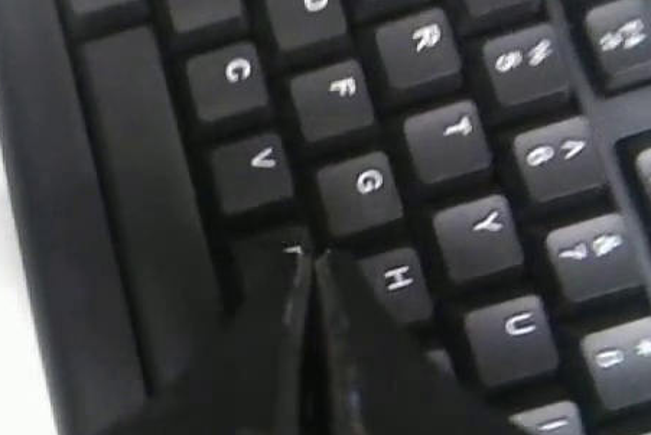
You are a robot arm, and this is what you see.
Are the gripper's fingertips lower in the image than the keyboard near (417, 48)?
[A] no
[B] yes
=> [B] yes
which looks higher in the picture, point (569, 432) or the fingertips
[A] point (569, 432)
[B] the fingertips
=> [B] the fingertips
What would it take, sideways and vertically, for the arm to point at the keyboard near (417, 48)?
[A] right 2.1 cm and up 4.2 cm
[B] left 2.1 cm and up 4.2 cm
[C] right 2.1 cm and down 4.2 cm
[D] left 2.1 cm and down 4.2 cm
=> [A] right 2.1 cm and up 4.2 cm
